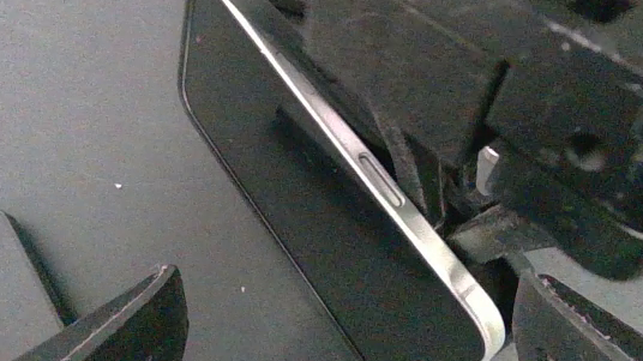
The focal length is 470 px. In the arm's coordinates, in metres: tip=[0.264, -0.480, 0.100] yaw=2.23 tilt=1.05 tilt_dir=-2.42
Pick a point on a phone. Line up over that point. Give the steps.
Phone: at (322, 206)
Going straight down, the gripper lands at: (373, 359)
Error right in the image ≈ -0.013 m
Error up in the image ≈ 0.038 m
Image right, in the arm's axes = (cos(yaw), sin(yaw)) = (cos(2.23), sin(2.23)) = (-0.612, 0.790)
Image up, in the arm's axes = (-sin(yaw), cos(yaw)) = (-0.790, -0.612)
Move = error right * image right + error up * image up = -0.013 * (-0.612, 0.790) + 0.038 * (-0.790, -0.612) = (-0.022, -0.034) m
Goal = tip + move = (0.264, -0.480) + (-0.022, -0.034) = (0.242, -0.514) m
Distance to move = sqrt((-0.022)^2 + (-0.034)^2) = 0.040 m
Already lined up (within 0.02 m)? 0.040 >= 0.02, so no
